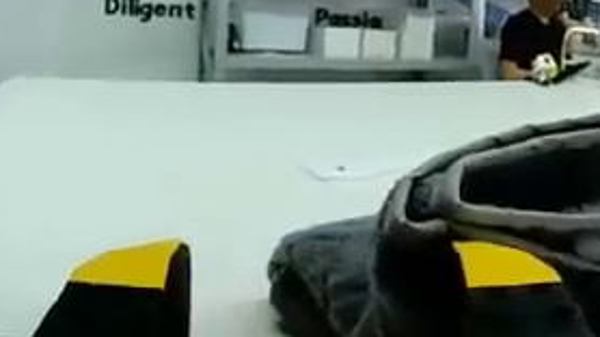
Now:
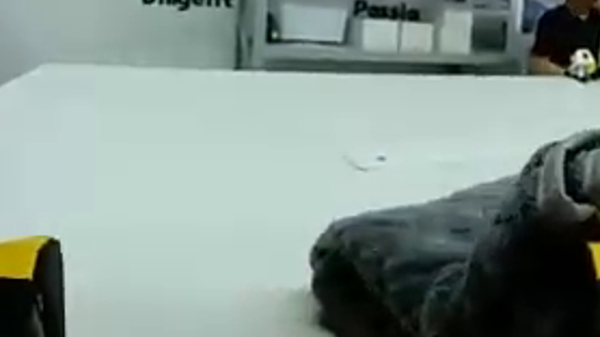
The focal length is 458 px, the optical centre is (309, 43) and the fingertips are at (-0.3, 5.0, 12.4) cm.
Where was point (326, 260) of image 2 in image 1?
[282, 273]
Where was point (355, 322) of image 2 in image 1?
[313, 330]
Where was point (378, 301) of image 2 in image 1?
[324, 316]
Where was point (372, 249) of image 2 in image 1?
[317, 264]
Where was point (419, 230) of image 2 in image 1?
[362, 243]
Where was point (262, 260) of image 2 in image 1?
[228, 272]
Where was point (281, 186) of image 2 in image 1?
[243, 199]
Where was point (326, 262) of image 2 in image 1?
[282, 275]
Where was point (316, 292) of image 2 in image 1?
[275, 304]
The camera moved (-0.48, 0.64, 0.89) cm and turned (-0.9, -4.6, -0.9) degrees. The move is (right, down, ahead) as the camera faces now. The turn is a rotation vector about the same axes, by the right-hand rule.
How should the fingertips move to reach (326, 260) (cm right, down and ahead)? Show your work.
Match in image 1: (282, 273)
Lens distortion: noticeable, but triangulation still works here
Corrected for the turn = (282, 273) rotated by (0.9, 4.6, 0.9) degrees = (315, 263)
Shift in x = 315 - 326 = -11 px
Pixels from centre = 315 - 309 = 6 px
Depth = (focal length * move right - pixels from centre * move ahead) / shift = (458 * (-0.48) - 6 * 0.89) / (-11) = (-219.84 - 5.34) / (-11) = -225.18 / (-11) = 20.5 cm
Right of the camera: about 0.8 cm
Down from the camera: about 10.5 cm
From the fingertips = (right, down, depth) - fingertips = (0.8, 10.5, 20.5) - (-0.3, 5.0, 12.4) = (1.1, 5.5, 8.1) cm
Between the fingers? no
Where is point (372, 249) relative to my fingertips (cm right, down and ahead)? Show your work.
Match in image 1: (317, 264)
Lens distortion: too large to triangulate
Estimated depth: about 17.5 cm
Right of the camera: about 2.6 cm
Down from the camera: about 8.5 cm
From the fingertips = (right, down, depth) - fingertips = (2.6, 8.5, 17.5) - (-0.3, 5.0, 12.4) = (2.9, 3.5, 5.1) cm
Between the fingers? no
